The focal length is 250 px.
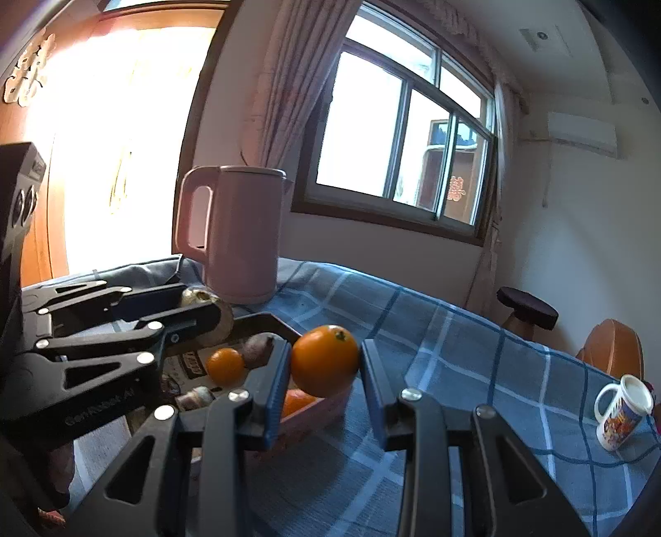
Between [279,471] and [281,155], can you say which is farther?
[281,155]

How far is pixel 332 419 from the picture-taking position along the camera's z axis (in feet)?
0.697

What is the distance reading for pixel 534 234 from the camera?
1757 mm

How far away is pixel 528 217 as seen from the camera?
1.790 m

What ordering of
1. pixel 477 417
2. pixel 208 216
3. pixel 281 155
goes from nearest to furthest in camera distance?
1. pixel 477 417
2. pixel 208 216
3. pixel 281 155

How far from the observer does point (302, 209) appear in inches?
46.43

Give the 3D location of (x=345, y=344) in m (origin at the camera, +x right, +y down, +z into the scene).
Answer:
(0.010, 0.027, 0.108)

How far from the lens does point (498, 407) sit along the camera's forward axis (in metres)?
0.244

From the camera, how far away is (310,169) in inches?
44.71

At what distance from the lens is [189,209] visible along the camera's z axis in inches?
14.39

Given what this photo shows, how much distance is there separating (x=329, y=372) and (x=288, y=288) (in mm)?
388

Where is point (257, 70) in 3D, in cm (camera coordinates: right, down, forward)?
(-28.6, -92.5, 78.2)

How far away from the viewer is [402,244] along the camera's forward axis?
157.0 cm

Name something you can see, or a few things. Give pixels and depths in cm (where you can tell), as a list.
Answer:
- tray (318,413): 18.8 cm
- printed mug (622,413)

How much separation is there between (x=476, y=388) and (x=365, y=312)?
0.217 metres

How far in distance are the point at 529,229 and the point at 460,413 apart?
2.668m

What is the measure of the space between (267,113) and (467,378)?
1067 millimetres

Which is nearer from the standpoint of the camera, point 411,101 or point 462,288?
point 411,101
